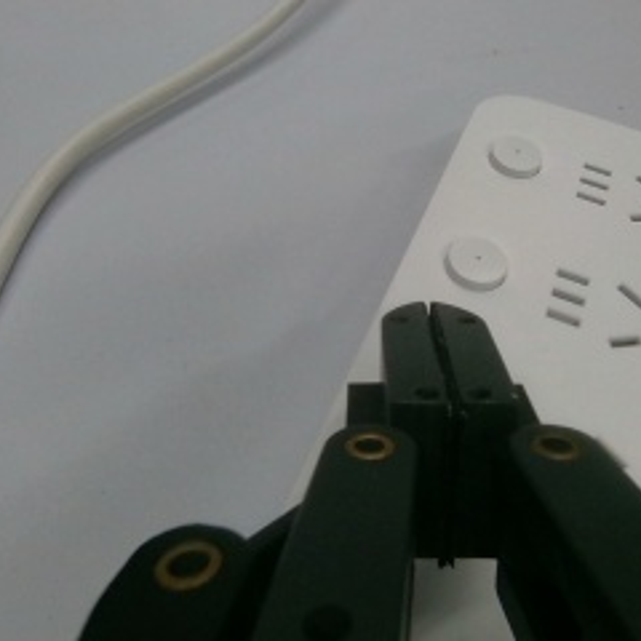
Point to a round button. (476, 263)
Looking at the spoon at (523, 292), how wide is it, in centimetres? No spoon visible.
